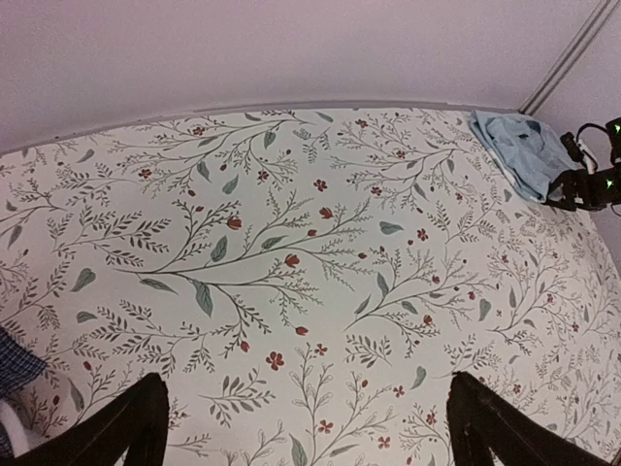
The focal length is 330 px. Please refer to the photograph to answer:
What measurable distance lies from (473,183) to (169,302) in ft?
1.495

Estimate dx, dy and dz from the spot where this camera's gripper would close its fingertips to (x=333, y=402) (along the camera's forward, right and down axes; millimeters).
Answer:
(188, 24, 111)

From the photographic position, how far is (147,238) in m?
0.320

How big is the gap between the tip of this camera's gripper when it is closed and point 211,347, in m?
0.217

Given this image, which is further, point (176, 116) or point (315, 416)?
point (176, 116)

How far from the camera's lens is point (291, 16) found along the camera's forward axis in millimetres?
352

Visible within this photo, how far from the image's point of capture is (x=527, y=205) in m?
0.487

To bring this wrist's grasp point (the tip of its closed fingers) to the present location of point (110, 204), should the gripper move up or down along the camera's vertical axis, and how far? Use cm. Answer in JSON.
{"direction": "up", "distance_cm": 7.9}

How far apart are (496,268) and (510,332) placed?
9.1cm

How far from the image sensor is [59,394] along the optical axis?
22.1 centimetres

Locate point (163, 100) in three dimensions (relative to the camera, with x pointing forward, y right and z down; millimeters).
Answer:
(400, -196, -174)

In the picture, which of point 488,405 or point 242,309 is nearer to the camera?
point 488,405

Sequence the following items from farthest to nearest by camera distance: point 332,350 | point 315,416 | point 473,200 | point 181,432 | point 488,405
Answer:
point 473,200
point 332,350
point 315,416
point 181,432
point 488,405

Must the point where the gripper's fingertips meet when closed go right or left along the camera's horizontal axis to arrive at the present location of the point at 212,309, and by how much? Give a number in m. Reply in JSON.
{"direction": "left", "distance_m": 0.091}

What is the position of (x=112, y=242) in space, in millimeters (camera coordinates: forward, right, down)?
(307, -206, 14)

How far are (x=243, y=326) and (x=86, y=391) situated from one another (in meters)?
0.167

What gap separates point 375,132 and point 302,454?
427 millimetres

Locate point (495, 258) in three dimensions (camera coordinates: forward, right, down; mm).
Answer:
(410, 262, 42)

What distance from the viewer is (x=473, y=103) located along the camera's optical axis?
623 millimetres

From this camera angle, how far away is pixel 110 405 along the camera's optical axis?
6.9 cm

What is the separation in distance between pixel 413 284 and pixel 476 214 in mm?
173

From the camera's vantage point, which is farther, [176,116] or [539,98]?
[539,98]

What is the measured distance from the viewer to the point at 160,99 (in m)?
0.397

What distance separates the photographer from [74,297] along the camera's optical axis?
26.9cm

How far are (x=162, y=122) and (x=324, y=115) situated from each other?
9.09 inches

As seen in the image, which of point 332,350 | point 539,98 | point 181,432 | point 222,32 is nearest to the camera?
point 181,432

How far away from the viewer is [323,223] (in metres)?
0.375
